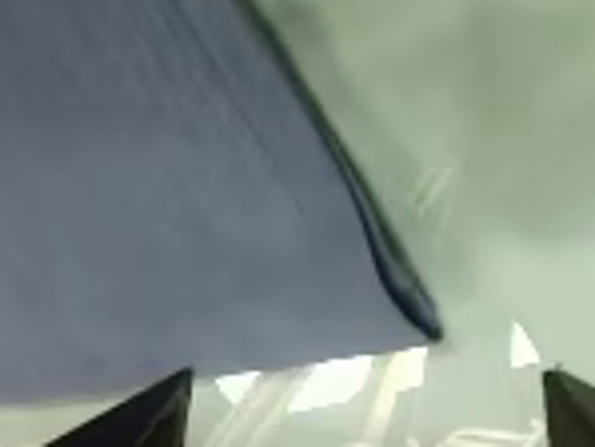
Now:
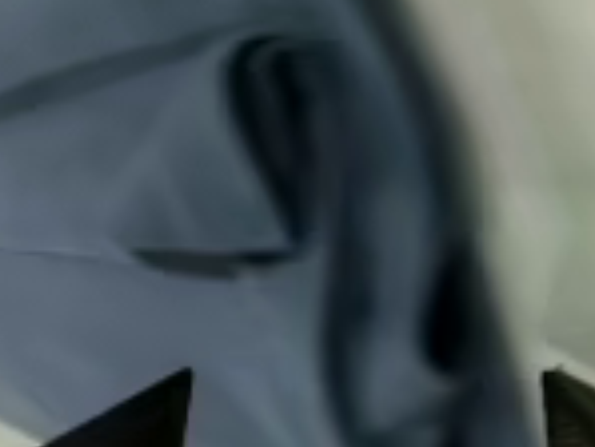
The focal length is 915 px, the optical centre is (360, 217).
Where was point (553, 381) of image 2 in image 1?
on the gripper
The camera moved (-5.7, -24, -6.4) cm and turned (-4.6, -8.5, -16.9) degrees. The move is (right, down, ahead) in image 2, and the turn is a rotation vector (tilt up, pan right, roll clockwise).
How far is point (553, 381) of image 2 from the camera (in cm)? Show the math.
In image 1: it moves with the camera, so can't triangulate
Estimated depth ≈ 18.8 cm
